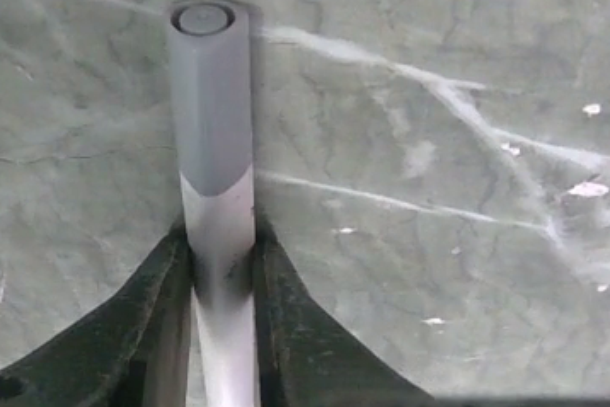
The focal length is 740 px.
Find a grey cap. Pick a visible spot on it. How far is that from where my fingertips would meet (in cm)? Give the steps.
Where the fingertips would meet: at (225, 249), depth ≈ 14.9 cm
Grey cap: at (210, 26), depth ≈ 10.7 cm
Forward = object depth - fingertip depth = 10.7 - 14.9 = -4.2 cm
Right of the fingertips ≈ 0.0 cm
Down from the fingertips ≈ -3.7 cm
Straight-line distance = √(forward² + right² + down²) = √((-4.2)² + 0.0² + (-3.7)²) = 5.6 cm
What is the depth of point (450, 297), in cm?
15.8
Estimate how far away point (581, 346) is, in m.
0.170
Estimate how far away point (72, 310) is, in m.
0.169
